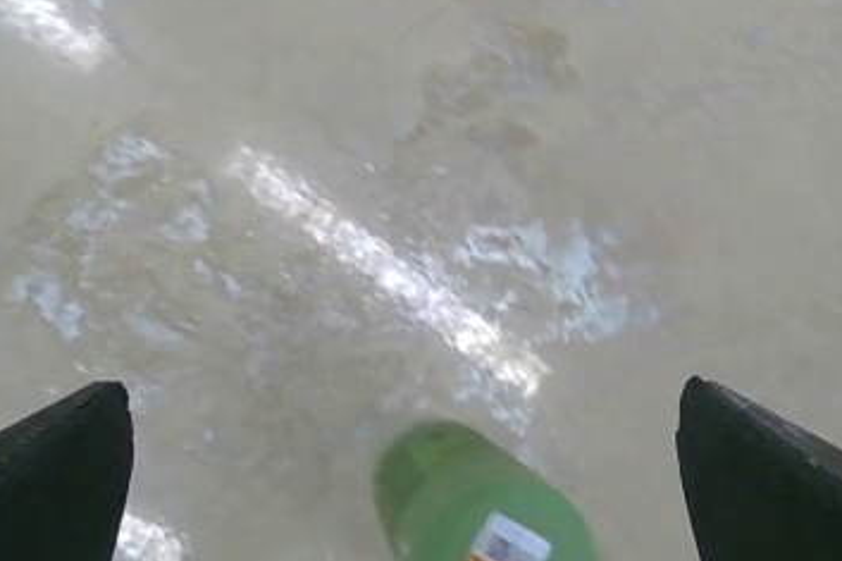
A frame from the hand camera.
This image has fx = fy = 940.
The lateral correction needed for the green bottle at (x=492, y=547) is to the right.
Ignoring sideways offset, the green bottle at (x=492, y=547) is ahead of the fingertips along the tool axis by 19 mm.
